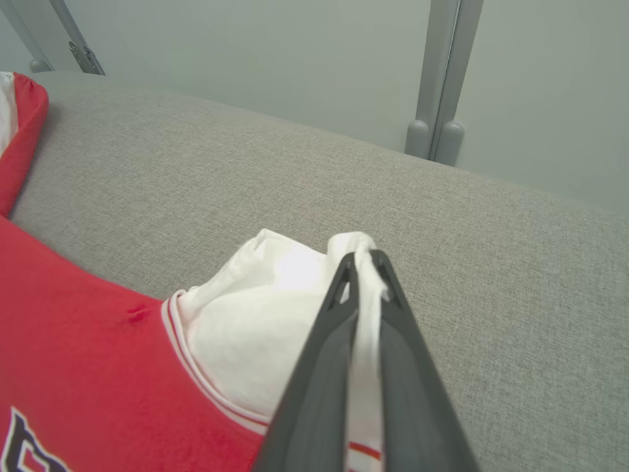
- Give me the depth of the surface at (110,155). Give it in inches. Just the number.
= 12.9
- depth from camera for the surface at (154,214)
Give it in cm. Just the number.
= 26.8
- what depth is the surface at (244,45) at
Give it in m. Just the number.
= 0.654
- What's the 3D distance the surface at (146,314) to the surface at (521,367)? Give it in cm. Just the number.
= 21.3
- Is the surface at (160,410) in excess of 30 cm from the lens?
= No.
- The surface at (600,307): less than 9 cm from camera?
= No.
